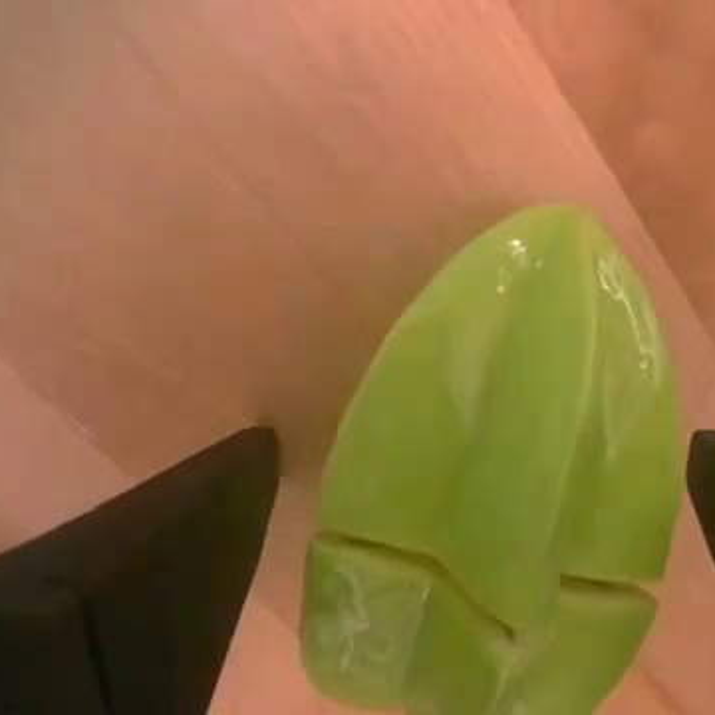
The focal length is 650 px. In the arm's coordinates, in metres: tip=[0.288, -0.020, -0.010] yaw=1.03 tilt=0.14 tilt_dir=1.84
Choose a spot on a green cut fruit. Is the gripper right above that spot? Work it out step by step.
Green cut fruit: at (501, 485)
Where the gripper would land: (493, 463)
Gap right in the picture ≈ -0.004 m
Gap up in the picture ≈ 0.009 m (measured parallel to the ground, though from here the point appears below the landing spot)
Picture right, in the arm's axes = (cos(yaw), sin(yaw)) = (cos(1.03), sin(1.03)) = (0.515, 0.857)
Picture up, in the arm's axes = (-sin(yaw), cos(yaw)) = (-0.857, 0.515)
Move = gap right × picture right + gap up × picture up = -0.004 × (0.515, 0.857) + 0.009 × (-0.857, 0.515) = (-0.010, 0.001) m
New position = tip + move = (0.288, -0.020) + (-0.010, 0.001) = (0.278, -0.019) m
Length of the move = √((-0.010)² + 0.001²) = 0.010 m
Lined up (within 0.02 m)? 0.010 < 0.02, so yes
